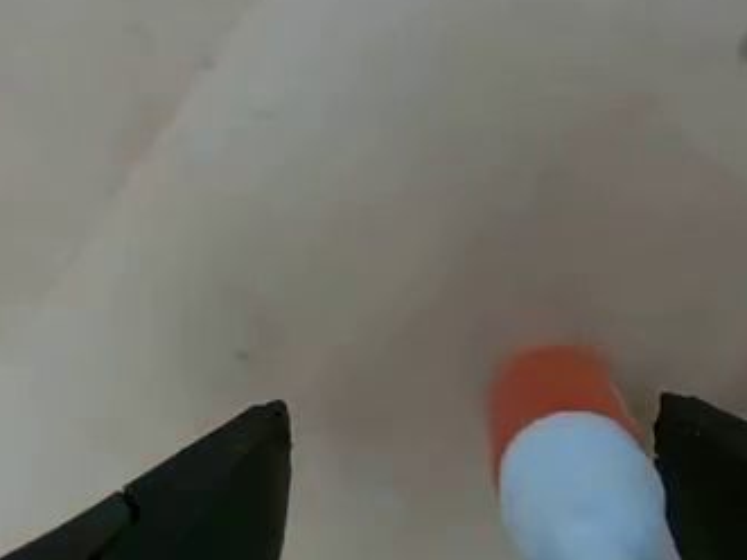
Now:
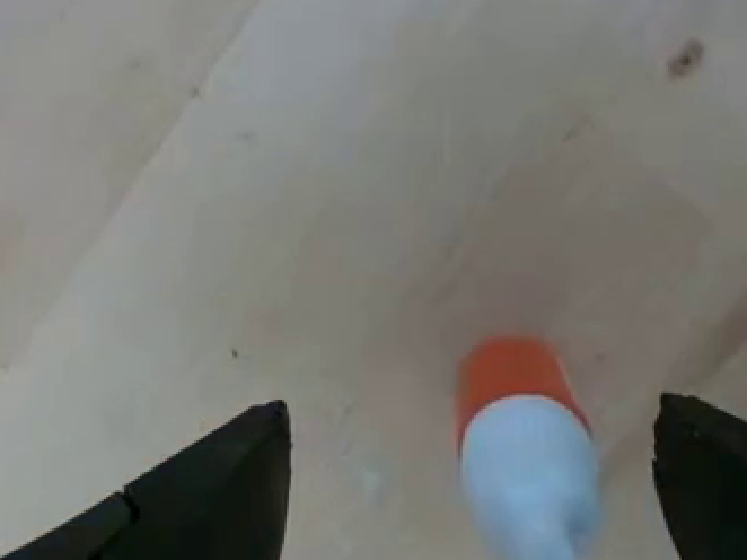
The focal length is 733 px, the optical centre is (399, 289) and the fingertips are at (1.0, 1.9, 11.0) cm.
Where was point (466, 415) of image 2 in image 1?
[504, 433]
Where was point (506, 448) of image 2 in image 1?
[559, 473]
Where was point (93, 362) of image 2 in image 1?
[80, 362]
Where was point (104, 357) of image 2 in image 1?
[93, 357]
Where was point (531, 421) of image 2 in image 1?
[587, 442]
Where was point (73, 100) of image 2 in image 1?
[70, 72]
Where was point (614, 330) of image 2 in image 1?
[669, 341]
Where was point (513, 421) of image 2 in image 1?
[563, 442]
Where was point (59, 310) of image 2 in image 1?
[46, 304]
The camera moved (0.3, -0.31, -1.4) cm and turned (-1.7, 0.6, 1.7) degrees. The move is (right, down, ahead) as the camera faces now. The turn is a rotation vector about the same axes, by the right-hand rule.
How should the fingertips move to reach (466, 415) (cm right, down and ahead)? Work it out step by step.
Same point in image 1: (504, 433)
Lens distortion: small
Corrected for the turn = (504, 433) rotated by (1.7, -0.6, -1.7) degrees = (500, 407)
Disparity in x = 500 - 466 = 34 px
Pixels from centre = 500 - 399 = 101 px
Depth = (focal length * move right - pixels from centre * move ahead) / disparity = (733 * 0.3 - 101 * (-1.4)) / 34 = (219.9 - (-141.4)) / 34 = 361.3 / 34 = 10.6 cm
Right of the camera = (x - centre x) * depth / focal length = (466 - 399) * 10.6 / 733 = 1.0 cm
Down from the camera = (y - centre y) * depth / focal length = (415 - 289) * 10.6 / 733 = 1.8 cm
Offset = (right, down, depth) - fingertips = (1.0, 1.8, 10.6) - (1.0, 1.9, 11.0) = (0.0, -0.1, -0.4) cm
Between the fingers? yes
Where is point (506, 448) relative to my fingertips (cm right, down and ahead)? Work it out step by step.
Same point in image 1: (559, 473)
Lens distortion: small
Corrected for the turn = (559, 473) rotated by (1.7, -0.6, -1.7) degrees = (555, 445)
Disparity in x = 555 - 506 = 49 px
Pixels from centre = 555 - 399 = 156 px
Depth = (focal length * move right - pixels from centre * move ahead) / disparity = (733 * 0.3 - 156 * (-1.4)) / 49 = (219.9 - (-218.4)) / 49 = 438.3 / 49 = 8.9 cm
Right of the camera = (x - centre x) * depth / focal length = (506 - 399) * 8.9 / 733 = 1.3 cm
Down from the camera = (y - centre y) * depth / focal length = (448 - 289) * 8.9 / 733 = 1.9 cm
Offset = (right, down, depth) - fingertips = (1.3, 1.9, 8.9) - (1.0, 1.9, 11.0) = (0.3, 0.0, -2.1) cm
Between the fingers? yes
